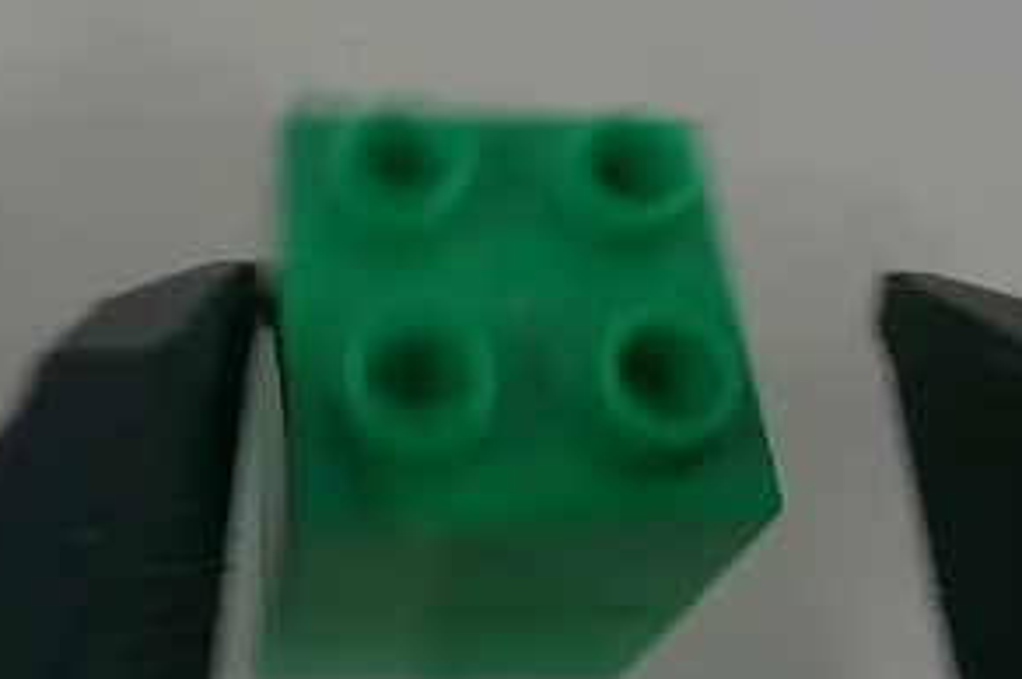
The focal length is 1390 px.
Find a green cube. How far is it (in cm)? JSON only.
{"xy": [512, 386], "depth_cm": 8.9}
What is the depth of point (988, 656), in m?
0.09
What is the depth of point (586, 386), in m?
0.09
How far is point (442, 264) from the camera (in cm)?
9.4
